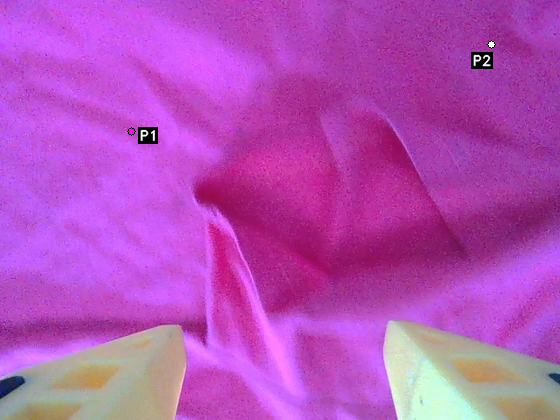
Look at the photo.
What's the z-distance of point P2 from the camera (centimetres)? around 14.4 centimeters
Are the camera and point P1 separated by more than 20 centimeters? no
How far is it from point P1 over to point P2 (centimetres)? around 16.9 centimeters
